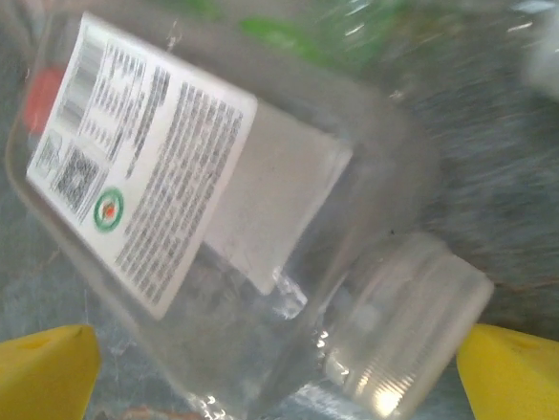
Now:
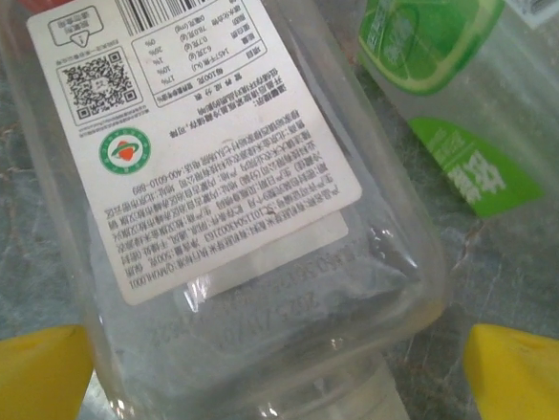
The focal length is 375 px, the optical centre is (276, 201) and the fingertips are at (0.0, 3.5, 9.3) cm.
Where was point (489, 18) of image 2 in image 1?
out of view
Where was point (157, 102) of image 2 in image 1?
[110, 161]
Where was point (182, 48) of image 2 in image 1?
[105, 110]
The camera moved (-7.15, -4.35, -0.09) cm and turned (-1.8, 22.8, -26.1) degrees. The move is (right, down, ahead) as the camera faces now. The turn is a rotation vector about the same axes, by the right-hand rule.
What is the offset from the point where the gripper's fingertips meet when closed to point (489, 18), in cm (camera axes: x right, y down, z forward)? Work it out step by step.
In image 1: out of view, so can't triangulate
Depth by eye ≈ 8.4 cm
Right of the camera ≈ 4.9 cm
Down from the camera ≈ -4.2 cm
From the fingertips = (right, down, depth) − fingertips = (4.9, -4.2, 8.4) − (0.0, 3.5, 9.3) = (4.9, -7.7, -0.9) cm
Is that point where the fingertips would close? no
